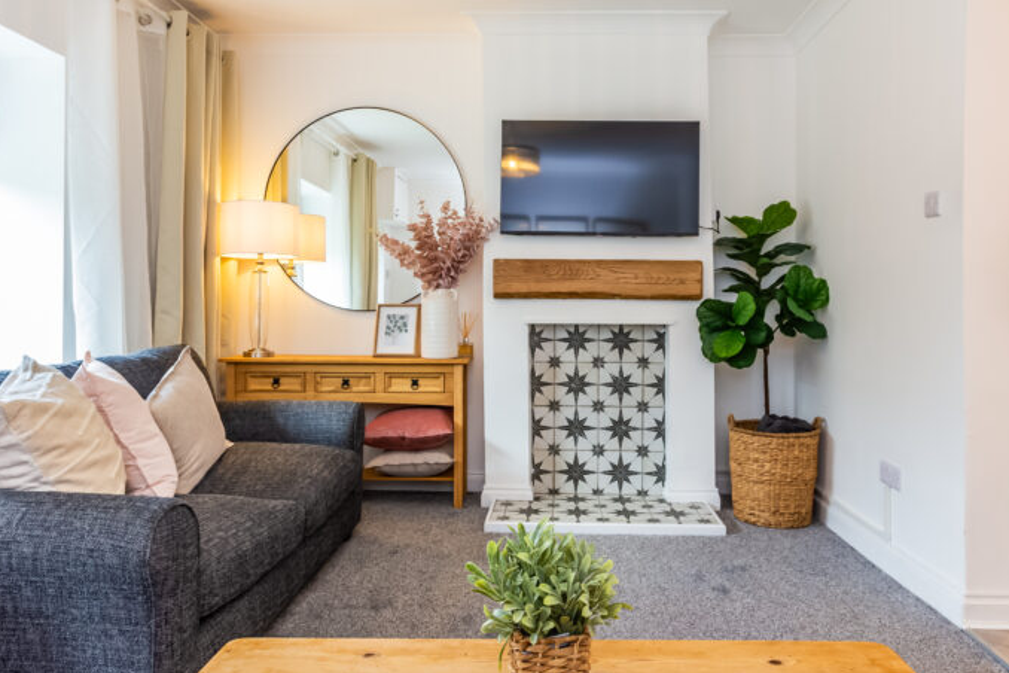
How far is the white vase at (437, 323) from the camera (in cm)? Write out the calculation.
Opposite edges: (440, 288), (439, 358)
Actual size ≈ 35.0 cm
Apparent size = √((440 - 439)² + (358 - 288)²) = 70 px
Focal length ≈ 740 px
Distance = focal length · actual size / apparent size = 740 · 35.0 / 70 = 370.0 cm
